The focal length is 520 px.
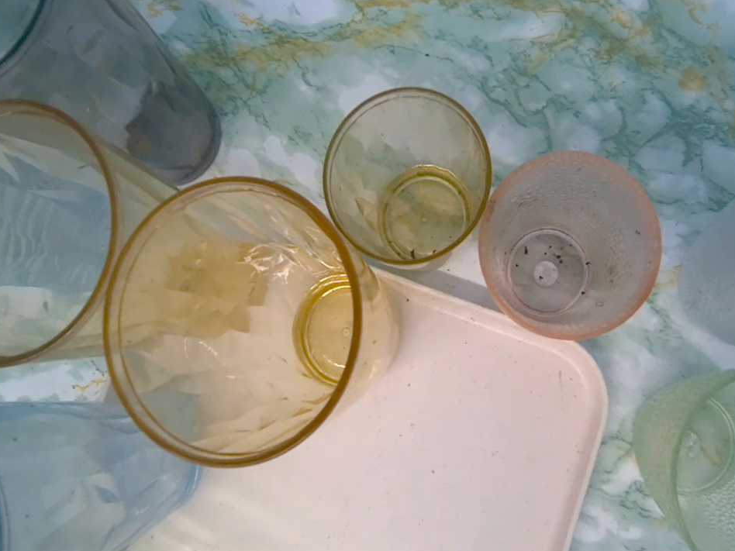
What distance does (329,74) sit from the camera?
1.071 ft

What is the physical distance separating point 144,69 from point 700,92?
0.938 ft

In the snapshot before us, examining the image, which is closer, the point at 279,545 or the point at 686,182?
the point at 686,182

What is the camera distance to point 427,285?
0.967ft

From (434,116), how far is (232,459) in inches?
6.37

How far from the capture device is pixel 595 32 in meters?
0.292

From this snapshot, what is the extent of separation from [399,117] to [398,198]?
0.065 metres

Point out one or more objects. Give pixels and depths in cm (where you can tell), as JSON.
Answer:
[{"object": "cream tray", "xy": [416, 494], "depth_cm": 27.8}, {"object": "small amber glass", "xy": [408, 176]}]

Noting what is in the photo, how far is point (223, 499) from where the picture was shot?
303 mm

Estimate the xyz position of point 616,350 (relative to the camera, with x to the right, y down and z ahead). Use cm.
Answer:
(13.6, 3.8, 26.8)

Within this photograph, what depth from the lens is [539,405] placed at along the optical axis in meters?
0.270

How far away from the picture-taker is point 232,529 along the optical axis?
30.0 cm

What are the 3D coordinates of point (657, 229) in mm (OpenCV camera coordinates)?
(117, -17, 198)

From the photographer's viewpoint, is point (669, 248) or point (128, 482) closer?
point (128, 482)

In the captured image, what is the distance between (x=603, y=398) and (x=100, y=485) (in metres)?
0.230

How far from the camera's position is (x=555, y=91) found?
294 millimetres

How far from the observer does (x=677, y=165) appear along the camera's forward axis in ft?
0.895

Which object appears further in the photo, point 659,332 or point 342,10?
point 342,10
